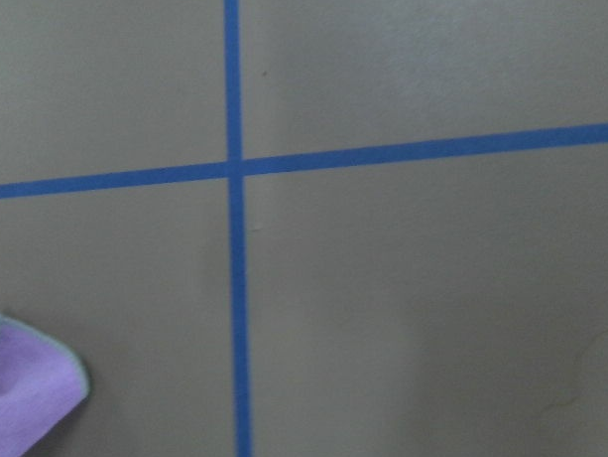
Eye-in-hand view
what is distance of point (453, 316) to the camera
In m, please.
0.238 m.

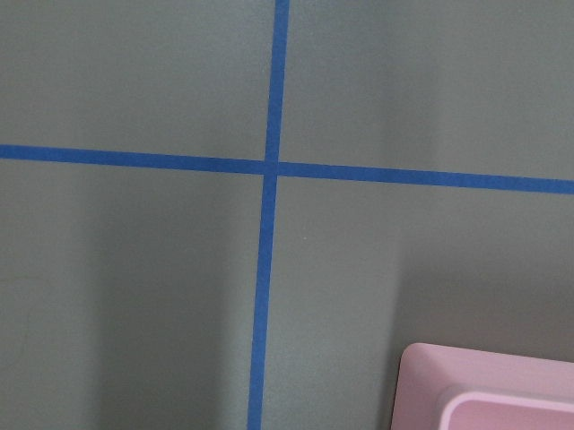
what is distance of point (254, 361) to the camera
In m, please.
0.299 m.

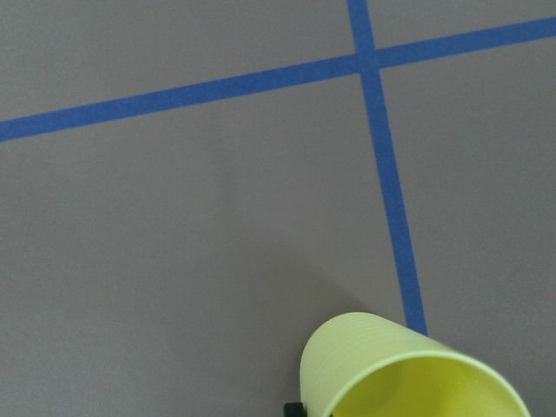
what is distance of point (383, 175) to the camera
In m, please.
0.209 m.

